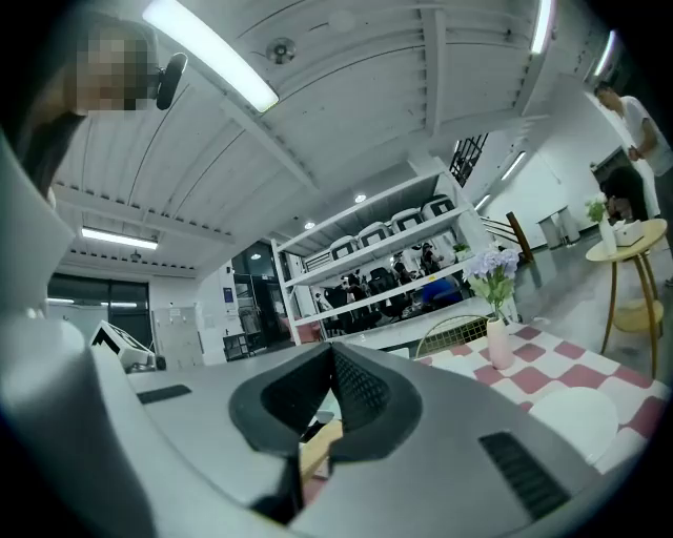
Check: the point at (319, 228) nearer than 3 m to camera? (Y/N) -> Y.
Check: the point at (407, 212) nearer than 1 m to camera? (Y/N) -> N.
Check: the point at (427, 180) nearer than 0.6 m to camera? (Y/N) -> N.
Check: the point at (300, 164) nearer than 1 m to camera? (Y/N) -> N.
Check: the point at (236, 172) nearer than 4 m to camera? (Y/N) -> Y.
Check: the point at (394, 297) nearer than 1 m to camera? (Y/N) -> N.
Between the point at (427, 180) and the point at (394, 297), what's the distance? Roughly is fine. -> 1.7 m.
